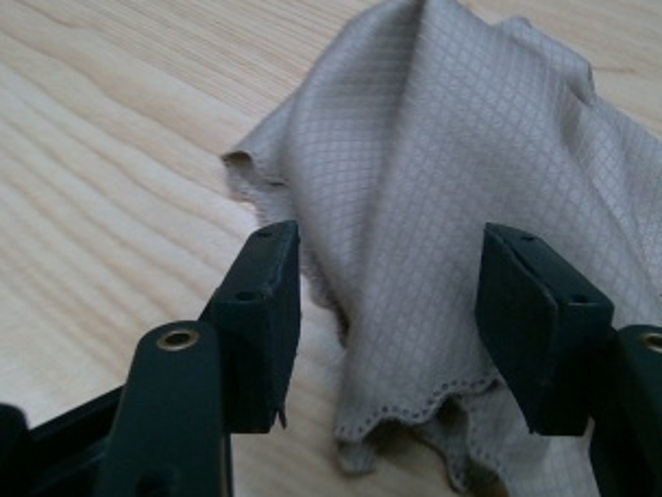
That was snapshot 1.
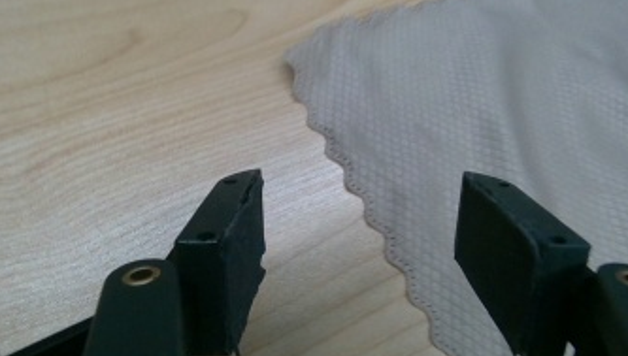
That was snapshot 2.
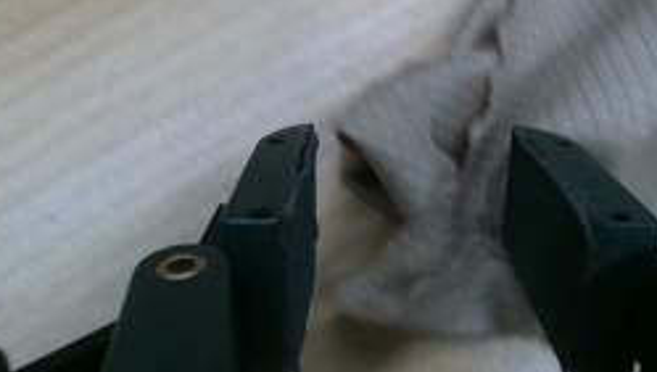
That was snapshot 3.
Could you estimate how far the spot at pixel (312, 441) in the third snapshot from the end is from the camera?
I'd say 110 mm.
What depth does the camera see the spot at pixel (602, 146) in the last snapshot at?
About 111 mm from the camera.
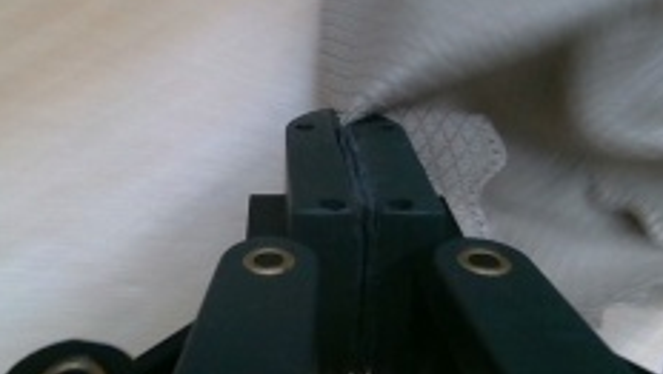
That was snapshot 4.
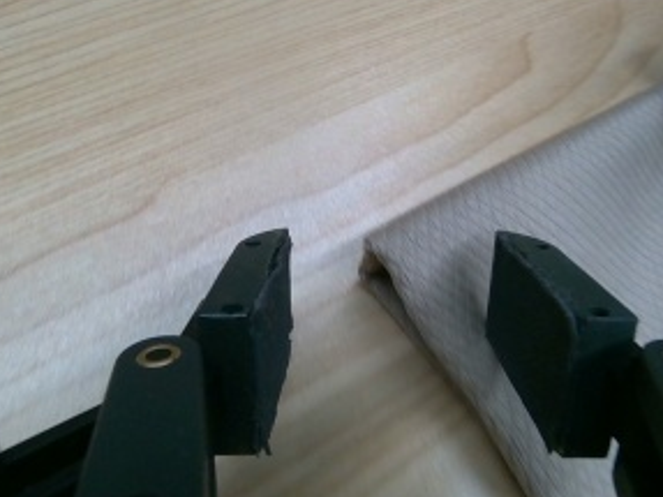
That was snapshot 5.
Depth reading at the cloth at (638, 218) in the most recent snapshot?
It's 135 mm away.
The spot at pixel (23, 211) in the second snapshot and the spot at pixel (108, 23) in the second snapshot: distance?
Close to 78 mm.
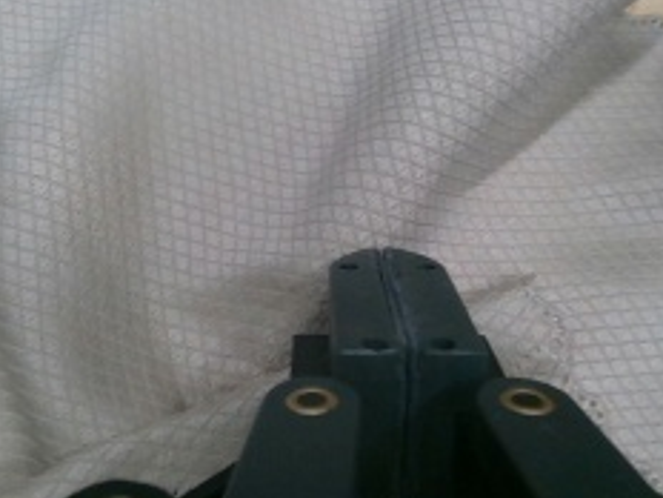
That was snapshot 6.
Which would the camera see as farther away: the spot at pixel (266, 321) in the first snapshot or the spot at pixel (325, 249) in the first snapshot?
I'd go with the spot at pixel (325, 249) in the first snapshot.
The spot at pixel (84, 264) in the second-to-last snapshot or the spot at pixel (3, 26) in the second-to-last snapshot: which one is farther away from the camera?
The spot at pixel (3, 26) in the second-to-last snapshot, by depth.
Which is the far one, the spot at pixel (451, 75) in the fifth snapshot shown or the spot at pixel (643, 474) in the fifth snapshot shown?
The spot at pixel (451, 75) in the fifth snapshot shown is farther.
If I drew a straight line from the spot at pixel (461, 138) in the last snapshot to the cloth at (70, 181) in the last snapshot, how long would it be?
Around 77 mm.
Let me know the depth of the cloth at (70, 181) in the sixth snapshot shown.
That's 121 mm.
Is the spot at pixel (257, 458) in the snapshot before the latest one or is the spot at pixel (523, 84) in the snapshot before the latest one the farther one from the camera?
The spot at pixel (523, 84) in the snapshot before the latest one sits farther back.
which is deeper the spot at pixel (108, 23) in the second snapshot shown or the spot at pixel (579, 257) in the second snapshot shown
The spot at pixel (108, 23) in the second snapshot shown is further.
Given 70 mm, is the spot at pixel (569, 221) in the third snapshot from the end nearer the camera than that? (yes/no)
no
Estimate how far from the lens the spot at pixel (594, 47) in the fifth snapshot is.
About 173 mm.
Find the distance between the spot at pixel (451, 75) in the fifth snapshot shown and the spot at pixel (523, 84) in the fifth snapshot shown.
Around 24 mm, point to point.
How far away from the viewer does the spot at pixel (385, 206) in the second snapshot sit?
Looks like 137 mm.
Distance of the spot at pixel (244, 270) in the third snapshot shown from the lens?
75 mm.
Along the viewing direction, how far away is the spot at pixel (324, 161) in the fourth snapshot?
About 97 mm from the camera.
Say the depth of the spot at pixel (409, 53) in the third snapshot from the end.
It's roughly 124 mm from the lens.
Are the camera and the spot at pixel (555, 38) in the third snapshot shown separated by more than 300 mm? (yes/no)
no
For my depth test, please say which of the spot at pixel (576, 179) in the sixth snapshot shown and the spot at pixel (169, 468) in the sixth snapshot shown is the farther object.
The spot at pixel (576, 179) in the sixth snapshot shown, I'd say.
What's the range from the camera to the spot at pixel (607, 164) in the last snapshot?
128 mm.
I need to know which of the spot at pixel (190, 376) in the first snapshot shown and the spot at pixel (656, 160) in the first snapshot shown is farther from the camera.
That would be the spot at pixel (656, 160) in the first snapshot shown.
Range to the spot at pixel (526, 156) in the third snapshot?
I'd estimate 89 mm.
